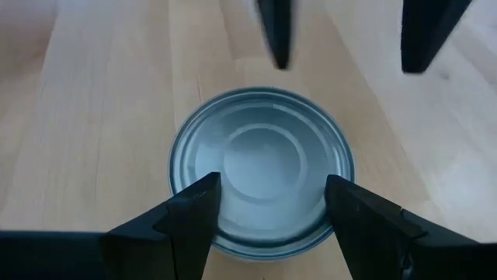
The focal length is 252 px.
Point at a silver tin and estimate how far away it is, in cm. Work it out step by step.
Pixel: (261, 171)
Edges: (209, 100), (319, 243)
Size in pixels = √((319 - 209)² + (243 - 100)²) = 180 px
Real size ≈ 8.3 cm
Depth = focal length · real size / size in pixels = 252 · 8.3 / 180 = 11.6 cm
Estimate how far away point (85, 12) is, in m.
0.206
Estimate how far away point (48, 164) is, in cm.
14.2
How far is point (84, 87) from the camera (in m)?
0.169
